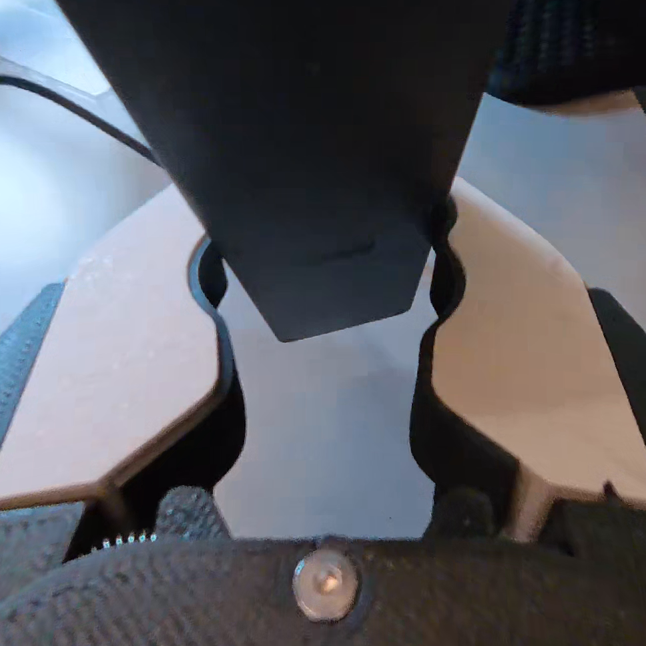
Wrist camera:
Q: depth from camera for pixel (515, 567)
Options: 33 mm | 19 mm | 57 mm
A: 57 mm
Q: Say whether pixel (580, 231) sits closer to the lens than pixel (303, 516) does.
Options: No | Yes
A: No
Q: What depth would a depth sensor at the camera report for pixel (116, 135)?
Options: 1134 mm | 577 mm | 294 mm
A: 294 mm
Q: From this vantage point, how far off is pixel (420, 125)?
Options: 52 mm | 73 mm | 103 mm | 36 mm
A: 73 mm
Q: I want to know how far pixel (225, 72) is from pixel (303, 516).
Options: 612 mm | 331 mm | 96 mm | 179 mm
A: 179 mm
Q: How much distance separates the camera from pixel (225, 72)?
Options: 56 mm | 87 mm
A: 56 mm
